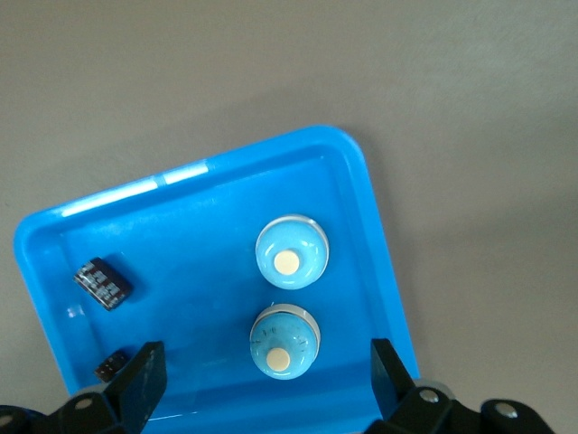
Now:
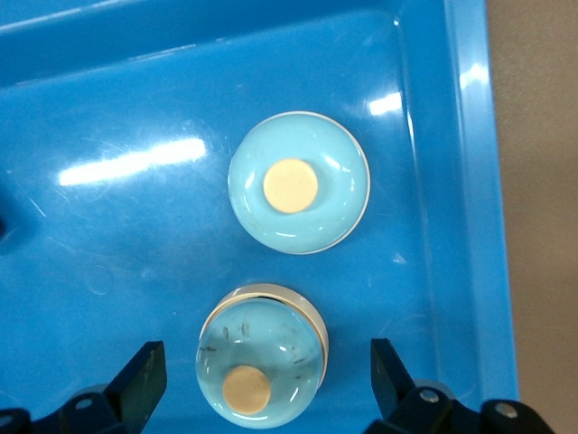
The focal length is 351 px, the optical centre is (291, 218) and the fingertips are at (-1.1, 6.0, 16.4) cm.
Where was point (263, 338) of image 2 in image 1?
[283, 333]
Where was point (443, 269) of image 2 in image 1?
[369, 287]
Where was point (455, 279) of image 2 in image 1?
[374, 293]
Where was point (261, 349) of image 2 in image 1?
[283, 339]
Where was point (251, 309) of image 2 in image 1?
[275, 319]
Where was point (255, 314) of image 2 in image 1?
[277, 321]
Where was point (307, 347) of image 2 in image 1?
[306, 335]
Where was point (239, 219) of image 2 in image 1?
[264, 276]
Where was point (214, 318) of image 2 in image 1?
[257, 326]
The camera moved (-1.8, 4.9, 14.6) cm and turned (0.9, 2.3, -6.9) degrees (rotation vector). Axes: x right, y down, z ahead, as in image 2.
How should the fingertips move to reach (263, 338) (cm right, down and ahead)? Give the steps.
Match in image 1: (283, 333)
Lens distortion: small
Without the rotation = (283, 333) rotated by (-0.9, -2.3, 6.9) degrees = (255, 337)
Parallax in x = 255 − 263 = -8 px, too small to triangulate
Depth ≈ 14.4 cm
Right of the camera = (x − centre x) × depth ÷ focal length = (263 − 291) × 14.4 ÷ 351 = -1.1 cm
Down from the camera = (y − centre y) × depth ÷ focal length = (338 − 218) × 14.4 ÷ 351 = 4.9 cm
Offset = (right, down, depth) − fingertips = (-1.1, 4.9, 14.4) − (-1.1, 6.0, 16.4) = (0.0, -1.1, -2.0) cm
Would the fingertips close on that exact spot? maybe
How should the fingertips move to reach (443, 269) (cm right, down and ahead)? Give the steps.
Match in image 1: (369, 287)
Lens distortion: small
Without the rotation = (369, 287) rotated by (-0.9, -2.3, 6.9) degrees = (345, 300)
Parallax in x = 345 − 443 = -98 px
Pixels from centre = 345 − 291 = 54 px
Depth = (focal length × move right − pixels from centre × move ahead) ÷ parallax = (351 × (-1.8) − 54 × 14.6) ÷ (-98) = (-631.8 − 788.4) ÷ (-98) = -1420.2 ÷ (-98) = 14.5 cm
Right of the camera = (x − centre x) × depth ÷ focal length = (443 − 291) × 14.5 ÷ 351 = 6.3 cm
Down from the camera = (y − centre y) × depth ÷ focal length = (269 − 218) × 14.5 ÷ 351 = 2.1 cm
Offset = (right, down, depth) − fingertips = (6.3, 2.1, 14.5) − (-1.1, 6.0, 16.4) = (7.4, -3.9, -1.9) cm
Would the fingertips close on that exact spot? no
